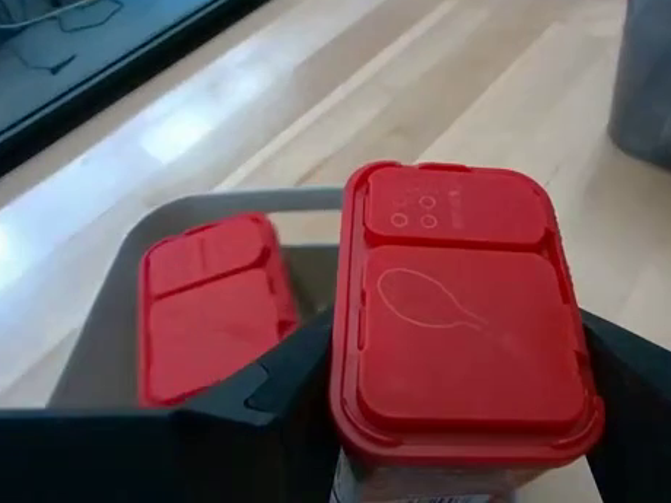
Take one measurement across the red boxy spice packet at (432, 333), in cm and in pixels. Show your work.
True size ≈ 4.4 cm
Opposite edges: (333, 333), (582, 333)
Apparent size = 582 - 333 = 249 px
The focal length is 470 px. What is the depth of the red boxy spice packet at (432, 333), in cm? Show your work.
Distance from the camera = focal length × true size / apparent size = 470 × 4.4 / 249 = 8.3 cm
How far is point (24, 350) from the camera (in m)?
0.247
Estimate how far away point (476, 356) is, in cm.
8.0
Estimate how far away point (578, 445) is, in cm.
7.5
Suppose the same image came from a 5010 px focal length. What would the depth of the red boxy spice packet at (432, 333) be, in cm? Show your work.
Distance from the camera = focal length × true size / apparent size = 5010 × 4.4 / 249 = 88.5 cm
